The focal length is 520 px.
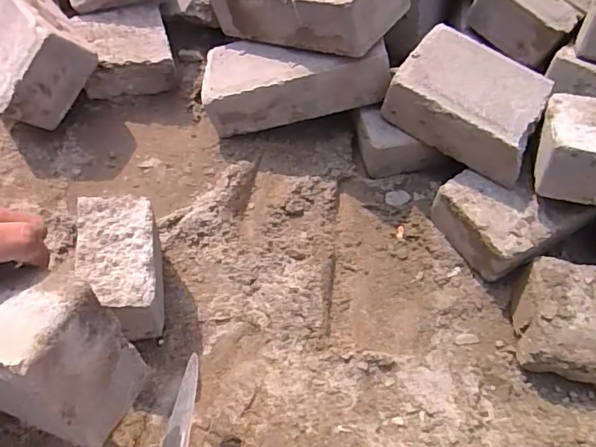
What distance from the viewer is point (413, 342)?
522 millimetres

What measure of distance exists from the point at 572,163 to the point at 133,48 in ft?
1.580

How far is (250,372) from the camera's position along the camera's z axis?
50.0cm

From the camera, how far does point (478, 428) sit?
484mm

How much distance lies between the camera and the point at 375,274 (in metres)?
0.567

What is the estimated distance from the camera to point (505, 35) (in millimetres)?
614

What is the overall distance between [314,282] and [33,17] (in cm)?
39.6

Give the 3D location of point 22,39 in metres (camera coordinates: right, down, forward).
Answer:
(-0.284, -0.189, 0.540)

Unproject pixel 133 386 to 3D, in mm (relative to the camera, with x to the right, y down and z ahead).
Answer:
(-110, 108, 349)

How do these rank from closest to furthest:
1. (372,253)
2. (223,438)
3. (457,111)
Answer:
(223,438), (457,111), (372,253)

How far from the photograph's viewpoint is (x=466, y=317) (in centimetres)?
54.6

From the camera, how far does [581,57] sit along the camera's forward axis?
552mm

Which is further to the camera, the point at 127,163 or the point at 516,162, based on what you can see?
the point at 127,163

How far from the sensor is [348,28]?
50.9 cm

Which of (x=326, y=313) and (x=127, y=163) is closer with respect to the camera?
(x=326, y=313)

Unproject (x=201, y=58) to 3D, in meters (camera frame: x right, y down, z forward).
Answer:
(-0.128, -0.220, 0.697)

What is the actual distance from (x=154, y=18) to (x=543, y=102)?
443 mm

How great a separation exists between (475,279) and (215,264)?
28.0cm

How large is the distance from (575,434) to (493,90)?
1.112 ft

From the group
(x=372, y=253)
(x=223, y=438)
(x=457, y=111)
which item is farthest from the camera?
(x=372, y=253)

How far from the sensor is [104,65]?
0.599 m

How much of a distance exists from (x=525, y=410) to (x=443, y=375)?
0.082 metres

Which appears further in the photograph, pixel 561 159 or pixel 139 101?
pixel 139 101
